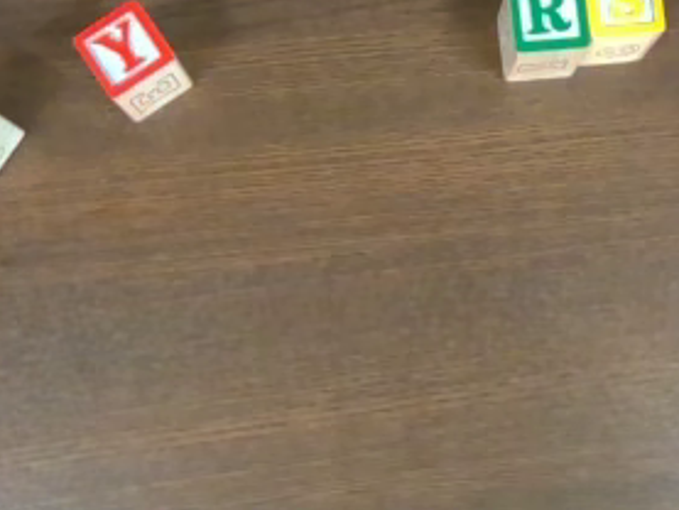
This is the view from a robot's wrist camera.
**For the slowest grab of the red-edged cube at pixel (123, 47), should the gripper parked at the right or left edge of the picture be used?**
right

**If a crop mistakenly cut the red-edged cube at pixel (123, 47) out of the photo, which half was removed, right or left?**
left

